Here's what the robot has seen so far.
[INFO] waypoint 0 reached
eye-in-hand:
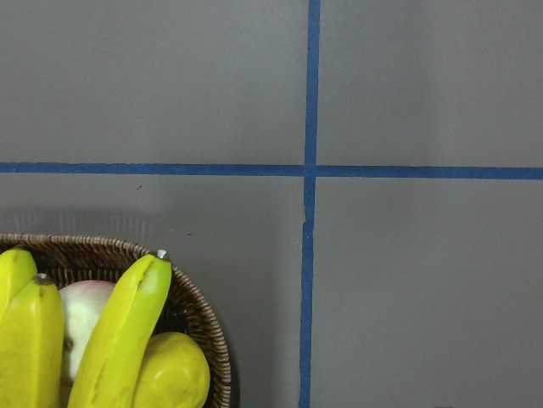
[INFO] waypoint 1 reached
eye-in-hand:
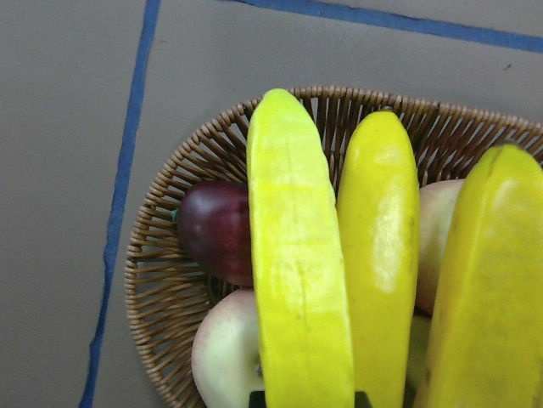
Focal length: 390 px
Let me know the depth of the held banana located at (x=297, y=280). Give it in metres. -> 0.119
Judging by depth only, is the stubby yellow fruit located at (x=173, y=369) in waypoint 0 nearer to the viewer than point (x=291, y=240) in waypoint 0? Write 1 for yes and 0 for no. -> 1
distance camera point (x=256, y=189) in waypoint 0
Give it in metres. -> 0.354
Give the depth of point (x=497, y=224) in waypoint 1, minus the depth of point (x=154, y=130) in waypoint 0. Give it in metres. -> -0.210
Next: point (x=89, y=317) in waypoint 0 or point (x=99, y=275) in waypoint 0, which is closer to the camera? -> point (x=89, y=317) in waypoint 0
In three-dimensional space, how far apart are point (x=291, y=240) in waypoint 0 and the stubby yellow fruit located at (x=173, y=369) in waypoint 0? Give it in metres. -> 0.140
